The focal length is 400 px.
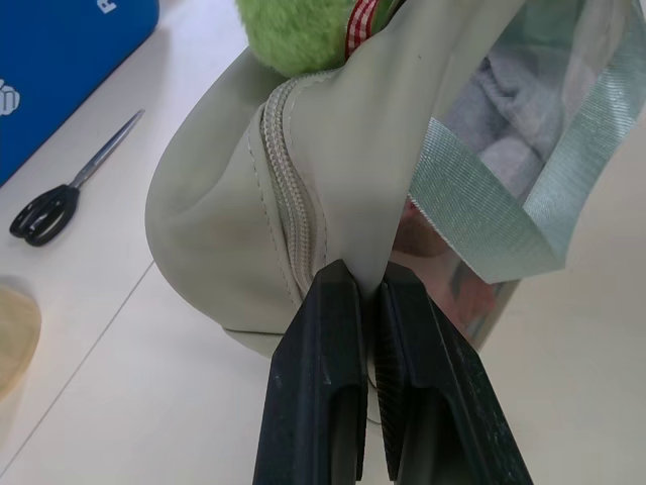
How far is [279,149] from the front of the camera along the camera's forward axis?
10.0cm

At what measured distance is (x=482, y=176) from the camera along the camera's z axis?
0.335 ft

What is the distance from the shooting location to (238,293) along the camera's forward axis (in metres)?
0.131

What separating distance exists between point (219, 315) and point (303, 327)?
0.081 meters

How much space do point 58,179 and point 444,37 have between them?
417 mm

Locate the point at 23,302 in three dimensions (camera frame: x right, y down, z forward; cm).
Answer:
(-22.7, 4.5, 29.9)

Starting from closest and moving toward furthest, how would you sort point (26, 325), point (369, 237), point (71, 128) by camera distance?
point (369, 237) → point (26, 325) → point (71, 128)

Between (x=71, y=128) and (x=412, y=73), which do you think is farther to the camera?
(x=71, y=128)

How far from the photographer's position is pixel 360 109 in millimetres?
88

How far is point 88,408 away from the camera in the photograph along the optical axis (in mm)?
246

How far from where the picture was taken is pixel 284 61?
0.110 metres

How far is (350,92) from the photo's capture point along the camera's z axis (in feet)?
0.300

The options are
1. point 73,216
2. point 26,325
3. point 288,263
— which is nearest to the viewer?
point 288,263

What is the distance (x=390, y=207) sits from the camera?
0.084 metres

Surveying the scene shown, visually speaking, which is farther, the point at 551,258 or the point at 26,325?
the point at 26,325

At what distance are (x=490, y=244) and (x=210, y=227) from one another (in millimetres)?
82

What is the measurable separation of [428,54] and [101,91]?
481 mm

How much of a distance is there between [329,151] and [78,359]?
267 mm

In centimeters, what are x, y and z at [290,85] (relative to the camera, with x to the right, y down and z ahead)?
(-0.9, -4.2, 10.6)

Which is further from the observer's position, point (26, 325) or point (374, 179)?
point (26, 325)

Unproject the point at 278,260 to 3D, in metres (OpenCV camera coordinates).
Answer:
(-0.013, 0.005, 0.116)

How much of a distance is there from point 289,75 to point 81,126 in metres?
0.411

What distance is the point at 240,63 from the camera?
0.442 ft
